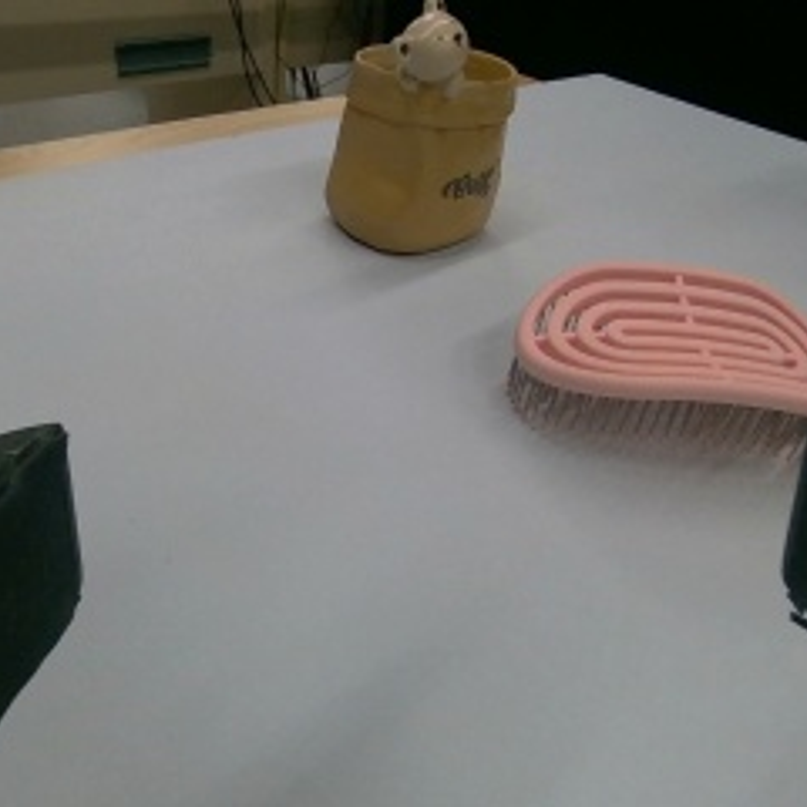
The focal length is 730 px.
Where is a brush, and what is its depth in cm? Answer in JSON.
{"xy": [670, 358], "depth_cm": 23.4}
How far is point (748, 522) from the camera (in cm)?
22.5
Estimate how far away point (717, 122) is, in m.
0.58
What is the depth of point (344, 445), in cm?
23.5
